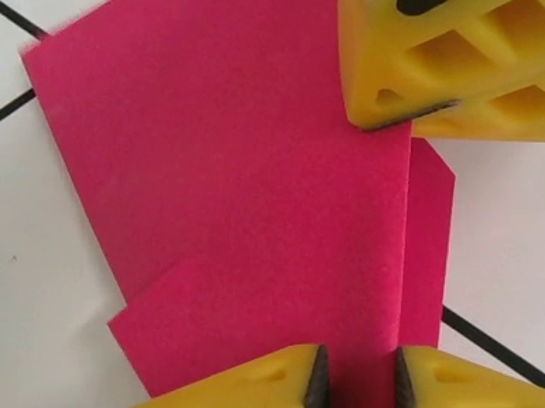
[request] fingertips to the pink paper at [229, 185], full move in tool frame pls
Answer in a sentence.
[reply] Using the gripper's own axes, the move from the fingertips to the pink paper at [229, 185] is 3.4 cm left, 0.4 cm up and 5.8 cm forward.
